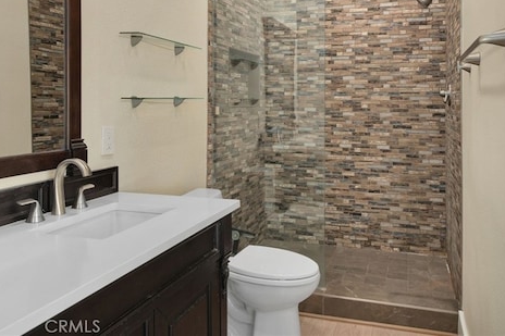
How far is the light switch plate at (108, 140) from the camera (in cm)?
189.5
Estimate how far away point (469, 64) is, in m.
1.72
